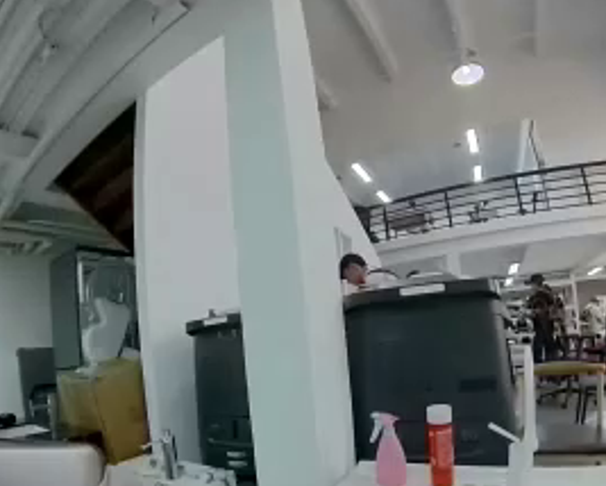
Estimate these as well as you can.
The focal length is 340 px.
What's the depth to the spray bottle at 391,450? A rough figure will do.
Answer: About 0.77 meters.
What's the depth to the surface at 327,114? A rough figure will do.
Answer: About 6.47 meters.
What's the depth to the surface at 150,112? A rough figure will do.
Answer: About 1.86 meters.
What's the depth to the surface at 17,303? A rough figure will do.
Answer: About 3.15 meters.
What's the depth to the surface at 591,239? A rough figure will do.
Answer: About 4.83 meters.
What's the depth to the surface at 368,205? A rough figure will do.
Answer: About 6.95 meters.
